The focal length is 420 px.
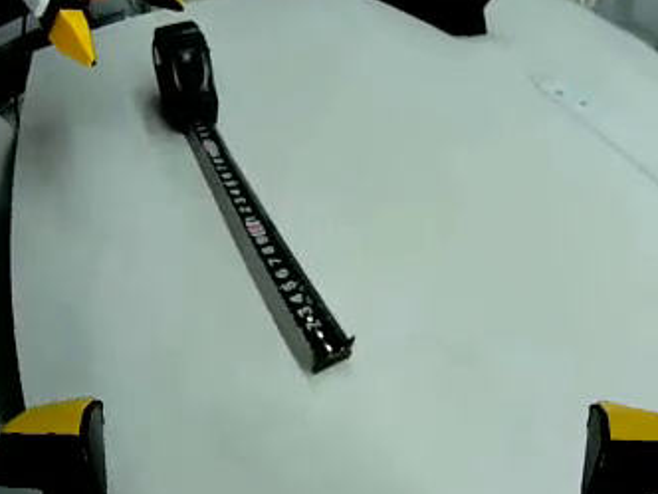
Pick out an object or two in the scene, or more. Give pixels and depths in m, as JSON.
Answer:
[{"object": "case", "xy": [181, 74], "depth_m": 0.325}]

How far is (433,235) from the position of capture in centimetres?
28.1

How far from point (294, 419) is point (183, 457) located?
0.061 m

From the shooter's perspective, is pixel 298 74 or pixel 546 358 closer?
pixel 546 358

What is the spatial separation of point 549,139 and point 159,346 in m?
0.377

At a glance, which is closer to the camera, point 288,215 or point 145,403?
point 145,403

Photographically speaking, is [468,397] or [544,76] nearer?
[468,397]

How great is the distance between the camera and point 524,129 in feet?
1.204

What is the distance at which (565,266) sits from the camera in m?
0.267

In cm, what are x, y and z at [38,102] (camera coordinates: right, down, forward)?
(-34.4, -15.7, 38.5)

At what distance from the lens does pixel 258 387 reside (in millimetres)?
212

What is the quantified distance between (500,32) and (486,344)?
500mm

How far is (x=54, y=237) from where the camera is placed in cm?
26.3

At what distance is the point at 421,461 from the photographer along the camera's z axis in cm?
19.1

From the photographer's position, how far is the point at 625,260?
270 millimetres

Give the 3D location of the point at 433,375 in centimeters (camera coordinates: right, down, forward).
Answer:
(5.6, 7.2, 22.0)

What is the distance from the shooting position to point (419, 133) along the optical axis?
351 millimetres

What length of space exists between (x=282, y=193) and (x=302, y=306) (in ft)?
0.317
